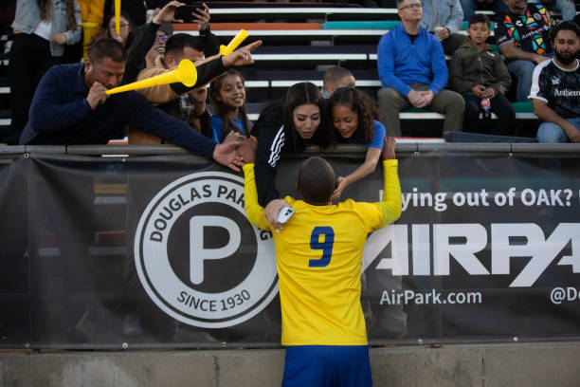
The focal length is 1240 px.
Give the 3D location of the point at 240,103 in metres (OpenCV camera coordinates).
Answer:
(-0.37, -0.66, 9.09)

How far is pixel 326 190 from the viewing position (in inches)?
263

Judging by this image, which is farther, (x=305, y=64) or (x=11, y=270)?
(x=305, y=64)

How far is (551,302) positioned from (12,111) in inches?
273

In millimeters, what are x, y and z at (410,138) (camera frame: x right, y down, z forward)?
(1198, -540, 12266)

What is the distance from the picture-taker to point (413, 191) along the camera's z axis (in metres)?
7.61

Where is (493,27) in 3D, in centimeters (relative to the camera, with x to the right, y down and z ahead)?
(284, -231, 1730)

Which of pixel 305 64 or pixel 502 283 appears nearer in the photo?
pixel 502 283

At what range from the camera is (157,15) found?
32.0ft

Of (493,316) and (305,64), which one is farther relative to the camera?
(305,64)

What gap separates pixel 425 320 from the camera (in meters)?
7.61

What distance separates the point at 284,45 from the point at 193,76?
1102 centimetres

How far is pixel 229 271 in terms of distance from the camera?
7.48 metres

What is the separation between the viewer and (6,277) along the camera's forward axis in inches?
294

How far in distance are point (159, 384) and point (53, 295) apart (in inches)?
32.8

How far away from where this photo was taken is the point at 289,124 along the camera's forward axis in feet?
23.9

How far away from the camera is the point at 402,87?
13.2m

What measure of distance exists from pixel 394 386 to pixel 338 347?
117 centimetres

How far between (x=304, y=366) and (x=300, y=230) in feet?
2.44

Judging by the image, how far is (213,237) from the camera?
7.52 meters

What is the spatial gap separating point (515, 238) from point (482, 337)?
640mm
